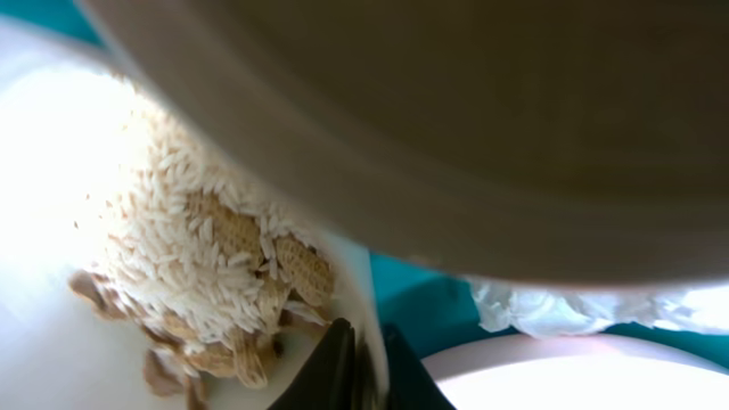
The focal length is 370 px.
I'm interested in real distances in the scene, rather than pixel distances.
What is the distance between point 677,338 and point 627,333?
0.012 meters

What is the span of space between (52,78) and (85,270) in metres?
0.058

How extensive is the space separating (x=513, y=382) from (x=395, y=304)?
0.147 ft

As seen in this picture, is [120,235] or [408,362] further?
[120,235]

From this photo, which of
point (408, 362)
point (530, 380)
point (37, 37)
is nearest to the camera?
point (408, 362)

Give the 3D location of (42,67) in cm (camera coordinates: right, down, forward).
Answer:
(-8.7, -3.7, 9.9)

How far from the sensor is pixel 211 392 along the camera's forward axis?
0.422ft

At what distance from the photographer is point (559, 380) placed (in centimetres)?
11.7

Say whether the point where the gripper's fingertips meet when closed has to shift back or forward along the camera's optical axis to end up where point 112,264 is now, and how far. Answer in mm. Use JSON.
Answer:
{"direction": "forward", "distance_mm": 19}

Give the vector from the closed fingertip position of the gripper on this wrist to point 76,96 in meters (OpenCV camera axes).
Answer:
(-0.079, -0.064, 0.006)

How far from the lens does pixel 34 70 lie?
99 millimetres

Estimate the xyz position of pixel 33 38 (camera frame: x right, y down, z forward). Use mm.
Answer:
(-87, -44, 97)

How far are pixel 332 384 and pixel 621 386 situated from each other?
10.3 cm

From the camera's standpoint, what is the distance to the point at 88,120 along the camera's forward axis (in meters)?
0.103

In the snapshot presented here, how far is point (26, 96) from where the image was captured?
0.101 meters

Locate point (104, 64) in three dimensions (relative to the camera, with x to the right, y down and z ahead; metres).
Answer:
(-0.071, -0.038, 0.099)

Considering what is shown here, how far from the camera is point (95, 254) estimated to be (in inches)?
4.50

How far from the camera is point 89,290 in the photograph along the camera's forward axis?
0.386ft

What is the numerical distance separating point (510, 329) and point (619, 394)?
43 mm

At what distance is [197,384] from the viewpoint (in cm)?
12.8

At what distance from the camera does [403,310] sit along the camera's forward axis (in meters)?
0.121

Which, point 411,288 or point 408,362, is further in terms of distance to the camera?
point 411,288

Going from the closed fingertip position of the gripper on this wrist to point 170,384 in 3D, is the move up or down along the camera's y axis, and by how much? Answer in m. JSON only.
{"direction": "down", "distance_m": 0.028}

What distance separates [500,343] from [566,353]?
0.059ft

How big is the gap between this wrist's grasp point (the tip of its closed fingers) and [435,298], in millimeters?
33

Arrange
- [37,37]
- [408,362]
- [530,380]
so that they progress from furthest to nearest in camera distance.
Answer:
[530,380], [37,37], [408,362]

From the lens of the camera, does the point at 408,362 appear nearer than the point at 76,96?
Yes
